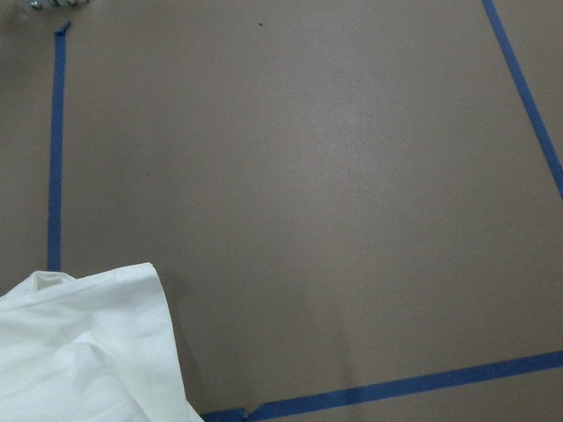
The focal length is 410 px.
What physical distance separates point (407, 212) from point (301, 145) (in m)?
0.101

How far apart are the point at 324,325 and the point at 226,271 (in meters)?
0.081

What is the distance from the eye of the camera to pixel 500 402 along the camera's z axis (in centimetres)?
26.8

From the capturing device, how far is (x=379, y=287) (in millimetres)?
296

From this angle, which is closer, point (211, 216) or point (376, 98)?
point (211, 216)

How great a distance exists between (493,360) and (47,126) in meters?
0.393

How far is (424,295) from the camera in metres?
0.293

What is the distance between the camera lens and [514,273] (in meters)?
0.297

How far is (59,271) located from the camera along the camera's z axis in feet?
0.999

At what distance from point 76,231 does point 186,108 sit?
0.135 metres

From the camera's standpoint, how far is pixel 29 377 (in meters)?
0.277

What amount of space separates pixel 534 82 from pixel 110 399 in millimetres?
417

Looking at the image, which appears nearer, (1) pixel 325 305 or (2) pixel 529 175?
(1) pixel 325 305

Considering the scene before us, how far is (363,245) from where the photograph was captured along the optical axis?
30.7cm

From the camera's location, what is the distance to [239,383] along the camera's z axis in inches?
10.84

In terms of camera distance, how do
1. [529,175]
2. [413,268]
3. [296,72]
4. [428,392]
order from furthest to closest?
1. [296,72]
2. [529,175]
3. [413,268]
4. [428,392]

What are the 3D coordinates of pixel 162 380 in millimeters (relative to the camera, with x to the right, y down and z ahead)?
(-81, 115, 273)

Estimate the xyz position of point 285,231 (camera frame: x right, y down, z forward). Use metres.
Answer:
(0.002, 0.017, 0.312)

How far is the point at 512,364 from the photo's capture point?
27.6 centimetres

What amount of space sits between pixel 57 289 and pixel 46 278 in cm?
1.3

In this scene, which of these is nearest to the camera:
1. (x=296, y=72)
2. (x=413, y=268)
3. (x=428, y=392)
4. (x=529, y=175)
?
(x=428, y=392)

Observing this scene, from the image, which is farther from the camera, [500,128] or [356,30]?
[356,30]

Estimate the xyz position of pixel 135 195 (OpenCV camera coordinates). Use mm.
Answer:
(-117, -11, 324)
